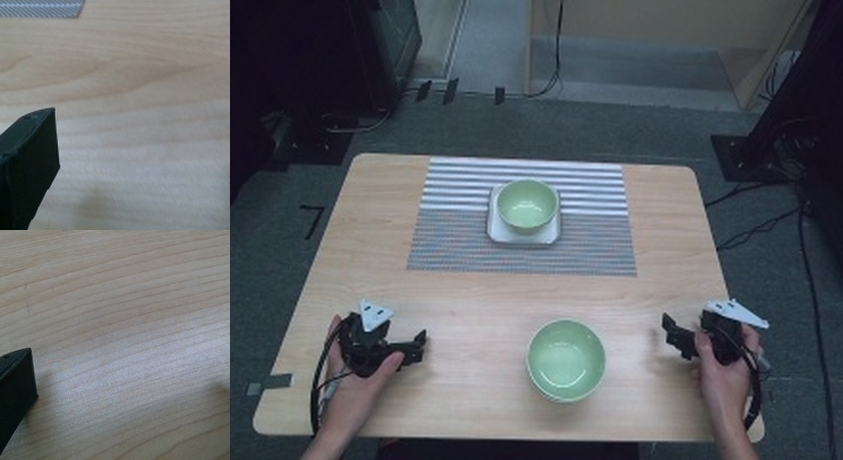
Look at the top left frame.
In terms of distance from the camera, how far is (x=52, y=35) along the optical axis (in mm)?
177

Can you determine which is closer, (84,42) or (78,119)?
(78,119)

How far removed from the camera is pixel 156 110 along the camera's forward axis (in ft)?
0.444

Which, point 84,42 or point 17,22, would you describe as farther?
point 17,22

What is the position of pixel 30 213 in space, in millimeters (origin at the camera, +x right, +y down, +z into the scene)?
(-23, 27, 77)

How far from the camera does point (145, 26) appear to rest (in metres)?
0.166

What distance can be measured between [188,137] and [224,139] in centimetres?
1.6

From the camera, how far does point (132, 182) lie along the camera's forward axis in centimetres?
11.9

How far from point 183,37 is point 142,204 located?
9.9cm

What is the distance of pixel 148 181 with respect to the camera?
0.119m

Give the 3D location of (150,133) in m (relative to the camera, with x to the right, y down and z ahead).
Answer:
(0.018, 0.009, 0.130)

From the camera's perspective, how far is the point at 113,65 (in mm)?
155

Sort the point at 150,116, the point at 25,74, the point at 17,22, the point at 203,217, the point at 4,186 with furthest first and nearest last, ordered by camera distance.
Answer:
1. the point at 17,22
2. the point at 25,74
3. the point at 150,116
4. the point at 203,217
5. the point at 4,186

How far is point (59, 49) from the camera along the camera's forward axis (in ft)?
0.553

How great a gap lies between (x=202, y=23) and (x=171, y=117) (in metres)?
0.069

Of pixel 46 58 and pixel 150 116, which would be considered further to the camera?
pixel 46 58

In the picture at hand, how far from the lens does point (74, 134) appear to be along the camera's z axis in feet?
0.450

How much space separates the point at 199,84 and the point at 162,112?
0.026m

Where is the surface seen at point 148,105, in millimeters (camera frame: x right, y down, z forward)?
(18, -5, 138)

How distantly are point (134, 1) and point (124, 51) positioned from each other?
4.5cm

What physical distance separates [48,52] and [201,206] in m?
0.124

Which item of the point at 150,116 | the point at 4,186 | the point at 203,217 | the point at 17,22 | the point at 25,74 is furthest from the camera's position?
the point at 17,22

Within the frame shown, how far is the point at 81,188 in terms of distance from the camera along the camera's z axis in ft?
0.402
